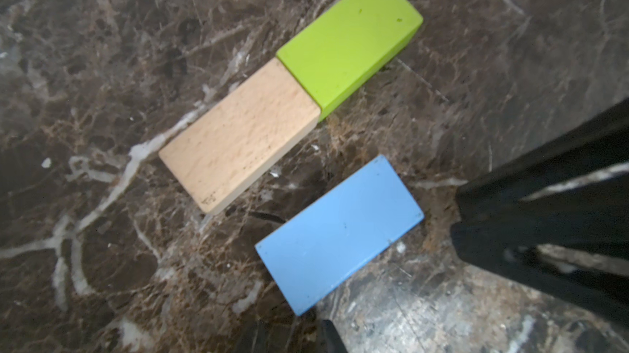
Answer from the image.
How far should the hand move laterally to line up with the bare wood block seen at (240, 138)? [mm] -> 19 millimetres left
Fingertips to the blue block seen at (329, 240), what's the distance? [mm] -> 38 millimetres
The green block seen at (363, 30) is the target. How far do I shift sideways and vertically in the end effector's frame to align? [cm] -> 3.1 centimetres right, 10.0 centimetres up
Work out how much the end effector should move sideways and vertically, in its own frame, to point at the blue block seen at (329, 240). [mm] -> 15 millimetres right, 34 millimetres up
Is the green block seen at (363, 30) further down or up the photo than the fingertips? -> up
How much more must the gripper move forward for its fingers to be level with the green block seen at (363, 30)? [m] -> 0.059 metres
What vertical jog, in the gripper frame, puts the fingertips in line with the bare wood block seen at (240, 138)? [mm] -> 64 millimetres up
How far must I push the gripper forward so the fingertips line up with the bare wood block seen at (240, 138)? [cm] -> 3.1 centimetres
